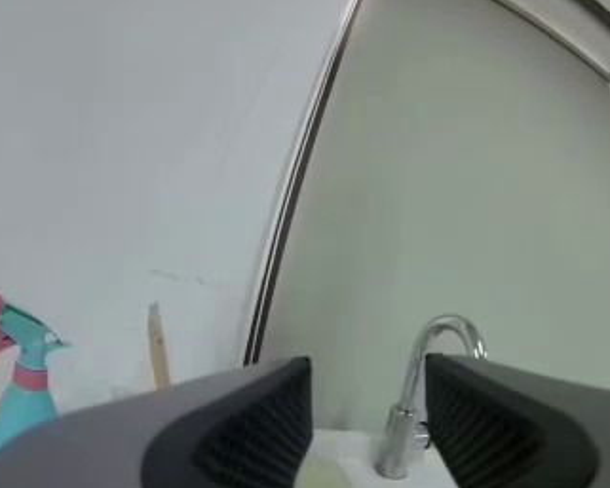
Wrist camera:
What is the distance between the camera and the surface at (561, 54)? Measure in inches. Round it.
36 in

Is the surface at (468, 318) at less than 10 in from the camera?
no

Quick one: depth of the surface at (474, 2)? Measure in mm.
882 mm

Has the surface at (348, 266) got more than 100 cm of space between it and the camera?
no

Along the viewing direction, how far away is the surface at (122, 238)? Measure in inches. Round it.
17 in

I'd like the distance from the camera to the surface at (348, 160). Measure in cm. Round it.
67 cm

